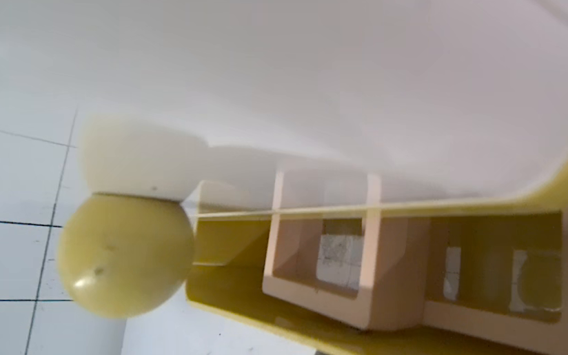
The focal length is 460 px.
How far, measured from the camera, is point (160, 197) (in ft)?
0.381

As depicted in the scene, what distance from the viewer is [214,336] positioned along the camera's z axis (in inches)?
14.03

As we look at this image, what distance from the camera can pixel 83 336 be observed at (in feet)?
2.106

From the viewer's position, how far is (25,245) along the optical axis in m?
0.620

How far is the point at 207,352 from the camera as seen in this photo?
365 millimetres

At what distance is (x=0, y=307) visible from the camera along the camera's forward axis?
0.609m
